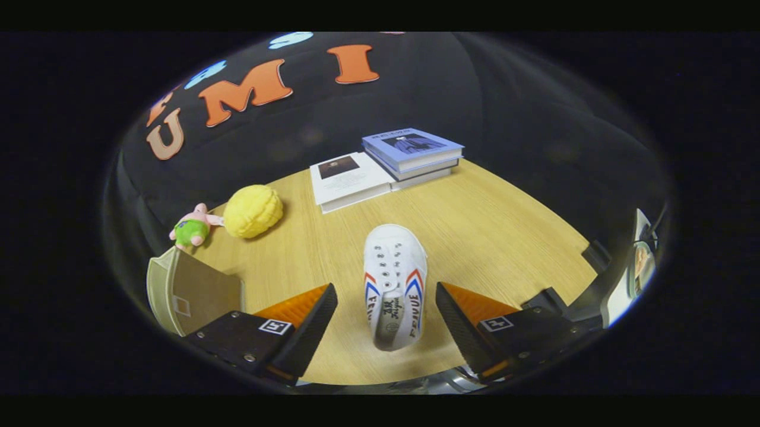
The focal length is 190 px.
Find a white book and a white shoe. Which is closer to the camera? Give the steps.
White book: at (347, 178), depth: about 43.8 cm
White shoe: at (395, 284), depth: about 18.8 cm
Depths: 18.8 < 43.8
Closer to the camera: white shoe
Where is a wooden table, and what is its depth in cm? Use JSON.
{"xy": [504, 231], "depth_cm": 29.6}
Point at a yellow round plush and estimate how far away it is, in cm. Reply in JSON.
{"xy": [253, 211], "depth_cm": 32.8}
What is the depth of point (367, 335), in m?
0.202
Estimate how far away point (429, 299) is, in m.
0.229
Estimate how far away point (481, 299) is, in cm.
10.8
